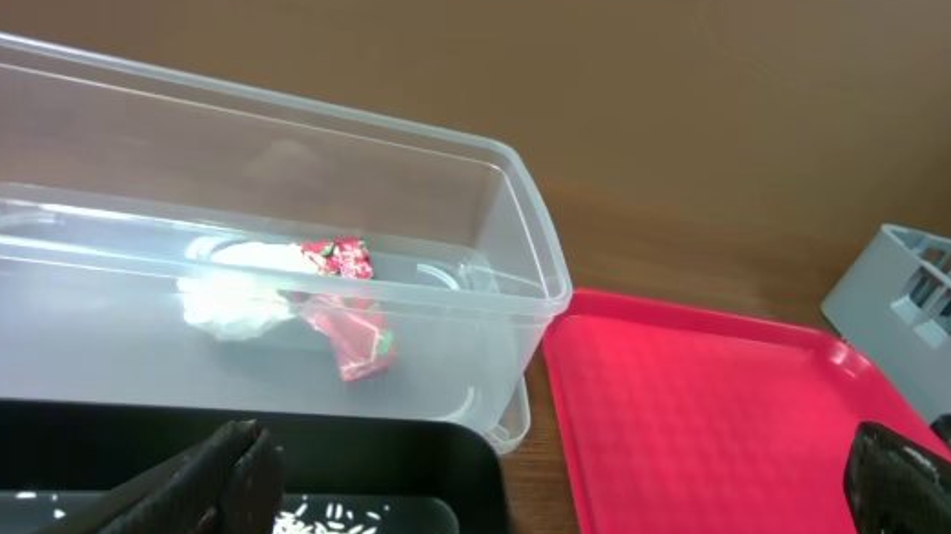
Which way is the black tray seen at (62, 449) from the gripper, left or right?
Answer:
I'm going with left.
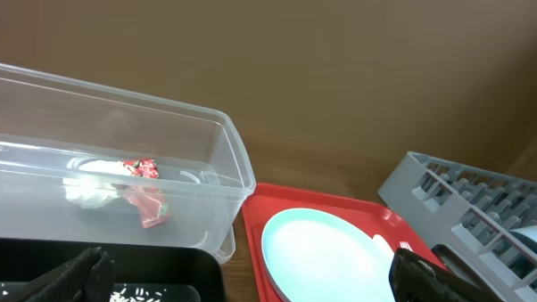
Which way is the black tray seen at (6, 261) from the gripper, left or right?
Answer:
I'm going with left.
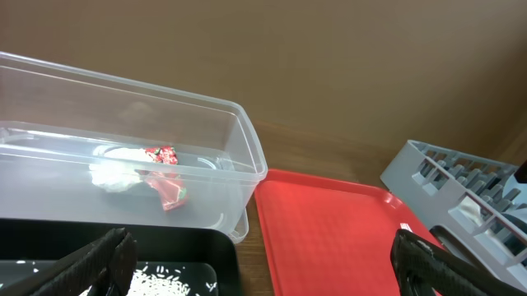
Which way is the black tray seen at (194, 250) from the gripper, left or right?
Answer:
I'm going with left.
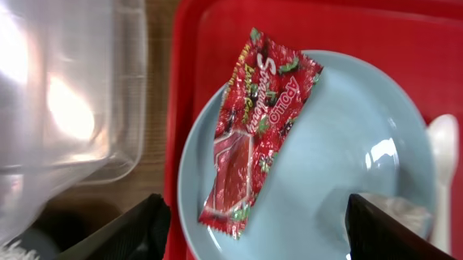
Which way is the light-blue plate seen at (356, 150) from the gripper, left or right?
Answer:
I'm going with right.
